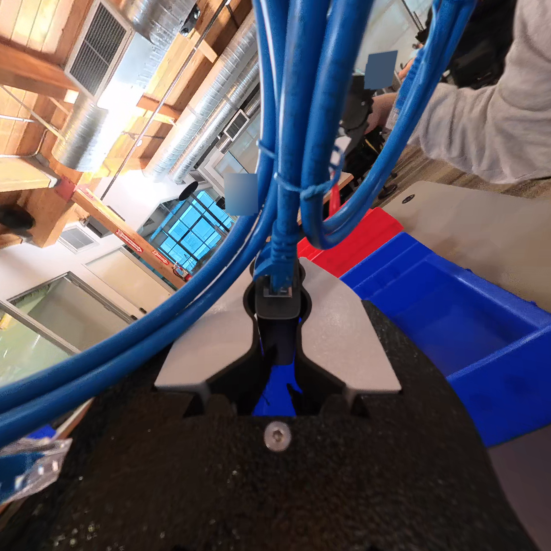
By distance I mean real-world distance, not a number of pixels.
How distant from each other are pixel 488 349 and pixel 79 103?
3.30 metres

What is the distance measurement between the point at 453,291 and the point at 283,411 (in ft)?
0.93

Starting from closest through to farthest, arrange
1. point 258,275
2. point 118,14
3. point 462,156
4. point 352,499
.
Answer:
point 352,499
point 258,275
point 462,156
point 118,14

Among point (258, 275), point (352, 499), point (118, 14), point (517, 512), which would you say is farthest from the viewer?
point (118, 14)

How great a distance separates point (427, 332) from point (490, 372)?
0.15 meters

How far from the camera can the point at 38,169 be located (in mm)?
2976

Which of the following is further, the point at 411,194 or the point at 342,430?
the point at 411,194

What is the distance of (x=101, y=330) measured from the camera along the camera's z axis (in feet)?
12.20

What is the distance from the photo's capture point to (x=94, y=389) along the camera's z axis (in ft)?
0.18

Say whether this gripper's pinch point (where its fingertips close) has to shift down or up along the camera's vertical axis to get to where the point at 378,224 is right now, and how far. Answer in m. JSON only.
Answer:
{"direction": "up", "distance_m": 0.093}

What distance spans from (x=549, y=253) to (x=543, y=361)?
19.5cm

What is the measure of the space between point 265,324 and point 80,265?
517.5 centimetres

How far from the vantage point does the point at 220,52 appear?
420.6 cm

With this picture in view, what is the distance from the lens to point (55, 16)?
6.984ft

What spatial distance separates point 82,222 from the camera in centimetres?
449.1

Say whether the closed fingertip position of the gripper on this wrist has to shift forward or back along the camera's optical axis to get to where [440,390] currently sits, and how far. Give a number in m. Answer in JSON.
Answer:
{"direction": "back", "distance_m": 0.081}

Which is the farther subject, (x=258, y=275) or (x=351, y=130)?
(x=351, y=130)

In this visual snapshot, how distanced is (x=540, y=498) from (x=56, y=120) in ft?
14.74

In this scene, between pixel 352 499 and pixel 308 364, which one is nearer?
pixel 352 499

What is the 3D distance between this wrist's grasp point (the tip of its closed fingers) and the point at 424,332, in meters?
0.26

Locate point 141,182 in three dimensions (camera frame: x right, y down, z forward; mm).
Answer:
(-2681, -1851, 4609)

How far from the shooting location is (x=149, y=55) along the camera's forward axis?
2073mm

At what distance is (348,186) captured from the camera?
5.952ft

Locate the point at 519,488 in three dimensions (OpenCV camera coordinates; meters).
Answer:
(0.171, 0.148, 0.161)

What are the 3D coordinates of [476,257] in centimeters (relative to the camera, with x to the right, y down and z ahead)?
(28.5, -2.5, 32.8)

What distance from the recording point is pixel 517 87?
0.28m

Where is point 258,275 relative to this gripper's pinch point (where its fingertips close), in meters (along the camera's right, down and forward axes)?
(-0.007, 0.009, -0.055)
